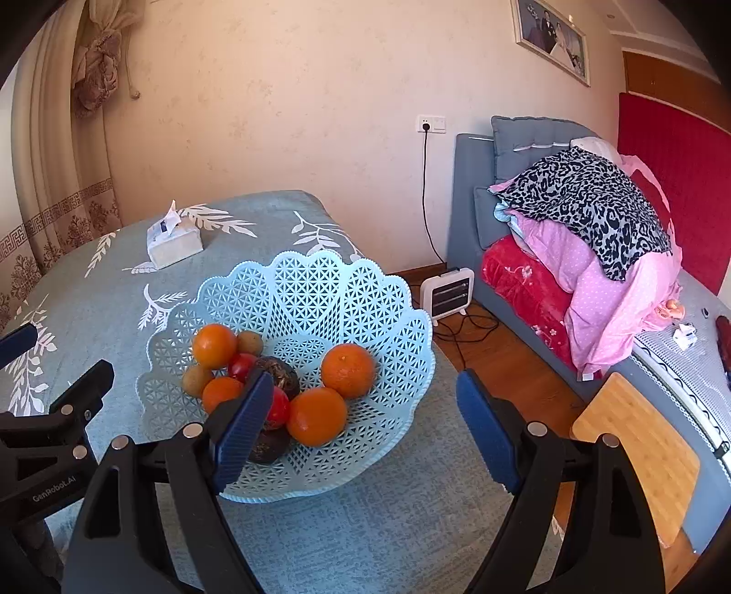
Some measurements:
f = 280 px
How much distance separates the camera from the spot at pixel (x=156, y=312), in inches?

11.1 in

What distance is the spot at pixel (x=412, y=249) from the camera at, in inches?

61.8 in

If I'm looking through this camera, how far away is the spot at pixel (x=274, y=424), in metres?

0.152 m

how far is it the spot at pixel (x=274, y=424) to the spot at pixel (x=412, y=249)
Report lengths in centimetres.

150.2 cm

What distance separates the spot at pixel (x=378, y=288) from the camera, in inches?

9.0 in

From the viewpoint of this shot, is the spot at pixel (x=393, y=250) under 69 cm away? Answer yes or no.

no

